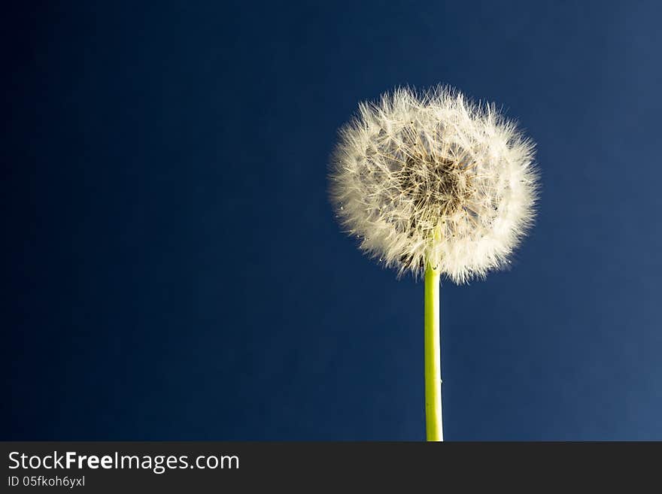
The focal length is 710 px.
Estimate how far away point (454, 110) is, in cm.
17.0
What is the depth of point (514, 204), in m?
0.172
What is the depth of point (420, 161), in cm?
16.2
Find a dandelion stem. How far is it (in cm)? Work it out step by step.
Pixel: (433, 358)
Opposite edges: (432, 268), (435, 439)
Apparent span = √((435 - 432)² + (439 - 268)²) = 171 px
Actual span ≈ 3.7 cm
Distance from the camera = focal length · actual span / apparent span = 710 · 3.7 / 171 = 15.4 cm
